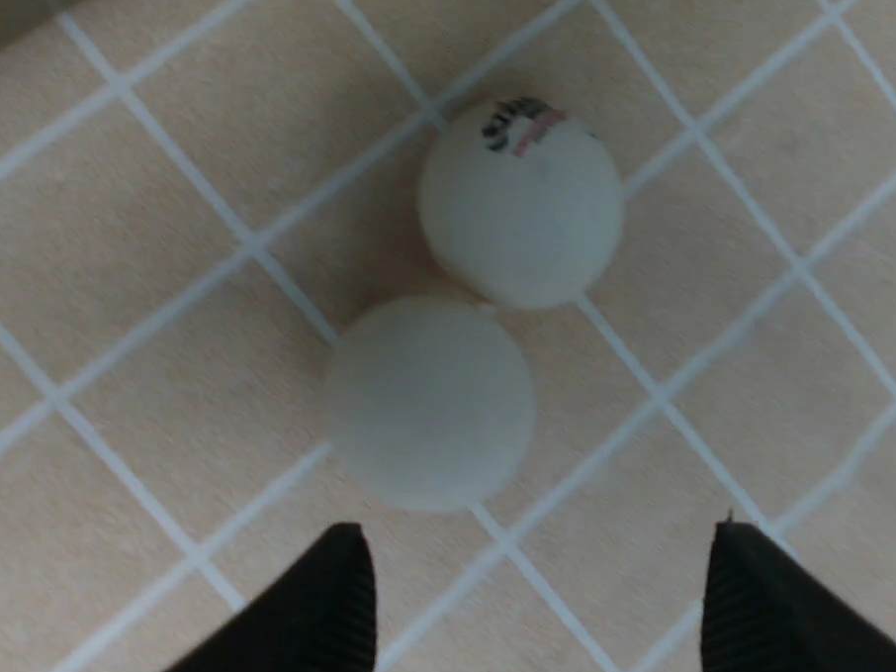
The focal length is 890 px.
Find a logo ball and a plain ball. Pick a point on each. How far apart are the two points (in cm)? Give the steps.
Logo ball: pixel (521, 200), depth ≈ 15.9 cm
Plain ball: pixel (430, 404), depth ≈ 15.2 cm
Offset in the image plane ≈ 3.9 cm
Depth offset = 15.9 − 15.2 = 0.7 cm
Total distance = √(offset in the image plane² + depth offset²) = √(3.9² + 0.7²) = 4.0 cm
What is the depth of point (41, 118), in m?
0.177
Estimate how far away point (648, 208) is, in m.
0.204
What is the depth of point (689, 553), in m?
0.199
